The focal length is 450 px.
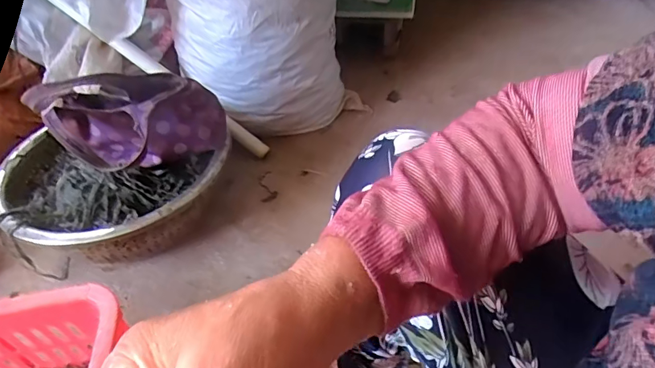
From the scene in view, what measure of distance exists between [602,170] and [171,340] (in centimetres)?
21.5

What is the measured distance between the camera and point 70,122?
732mm

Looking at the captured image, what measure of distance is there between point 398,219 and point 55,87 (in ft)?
1.956

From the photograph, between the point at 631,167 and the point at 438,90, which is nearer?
the point at 631,167

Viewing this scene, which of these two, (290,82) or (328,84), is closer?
(290,82)

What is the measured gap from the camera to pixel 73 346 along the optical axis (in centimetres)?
48.2

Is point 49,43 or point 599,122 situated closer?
point 599,122

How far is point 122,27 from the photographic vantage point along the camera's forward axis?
3.098 ft

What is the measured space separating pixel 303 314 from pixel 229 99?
876 mm

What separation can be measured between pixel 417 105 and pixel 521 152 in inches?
37.27

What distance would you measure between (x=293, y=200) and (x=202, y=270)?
235 millimetres

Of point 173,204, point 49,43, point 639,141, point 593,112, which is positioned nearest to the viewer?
point 639,141

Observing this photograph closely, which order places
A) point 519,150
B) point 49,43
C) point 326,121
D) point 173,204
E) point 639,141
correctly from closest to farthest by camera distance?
point 639,141 → point 519,150 → point 173,204 → point 49,43 → point 326,121

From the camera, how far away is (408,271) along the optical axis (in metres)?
0.216

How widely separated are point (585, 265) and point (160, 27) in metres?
1.015

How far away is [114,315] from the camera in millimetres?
414

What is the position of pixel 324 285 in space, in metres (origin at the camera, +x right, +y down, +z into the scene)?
(-0.001, 0.045, 0.199)

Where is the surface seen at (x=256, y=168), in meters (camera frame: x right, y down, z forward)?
(-0.163, -0.036, 1.025)

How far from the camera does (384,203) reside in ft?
0.750

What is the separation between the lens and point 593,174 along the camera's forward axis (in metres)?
0.232

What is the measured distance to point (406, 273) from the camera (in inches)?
8.50

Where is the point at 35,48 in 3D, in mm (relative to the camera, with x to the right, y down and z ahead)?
(-626, -291, 963)

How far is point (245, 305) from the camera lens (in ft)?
0.590
